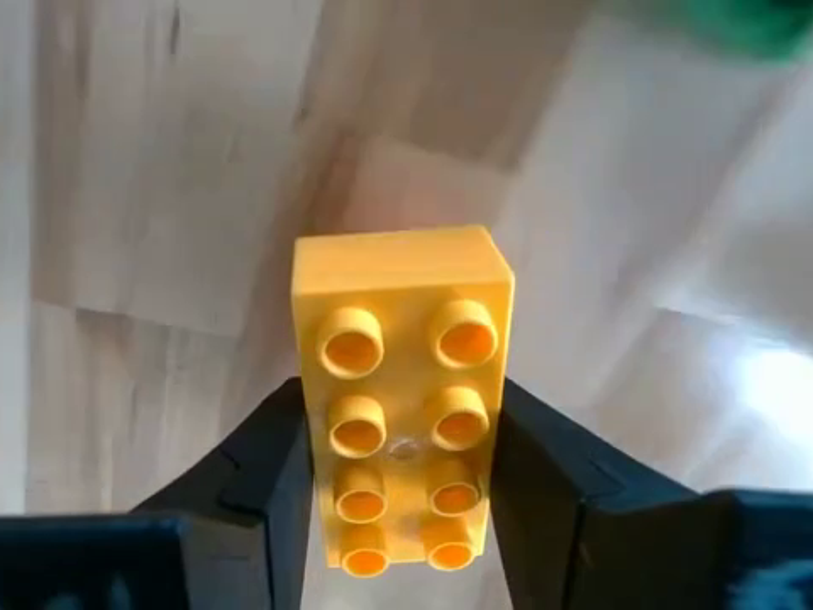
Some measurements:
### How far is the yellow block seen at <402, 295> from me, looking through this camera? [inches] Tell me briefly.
In this image, the depth of the yellow block seen at <402, 295> is roughly 3.0 inches.

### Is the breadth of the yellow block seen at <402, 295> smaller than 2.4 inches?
yes

